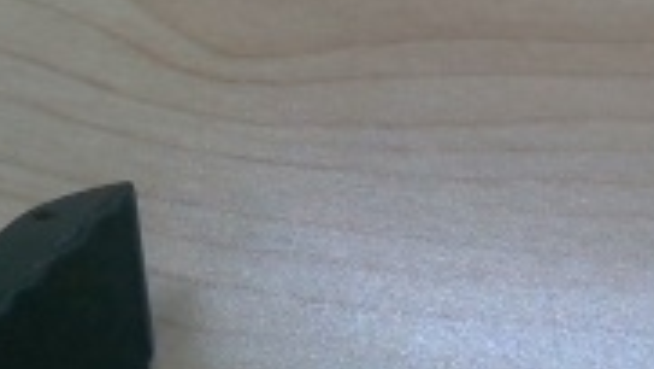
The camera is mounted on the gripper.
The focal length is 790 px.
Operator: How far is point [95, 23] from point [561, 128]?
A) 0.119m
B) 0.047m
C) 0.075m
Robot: C
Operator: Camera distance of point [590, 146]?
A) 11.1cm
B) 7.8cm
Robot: A
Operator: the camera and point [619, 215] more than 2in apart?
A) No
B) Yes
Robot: B
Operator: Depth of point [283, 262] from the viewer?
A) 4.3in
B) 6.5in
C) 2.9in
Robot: A
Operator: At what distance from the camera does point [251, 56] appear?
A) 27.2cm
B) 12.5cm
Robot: B
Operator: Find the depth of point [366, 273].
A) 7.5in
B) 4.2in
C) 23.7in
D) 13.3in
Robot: B
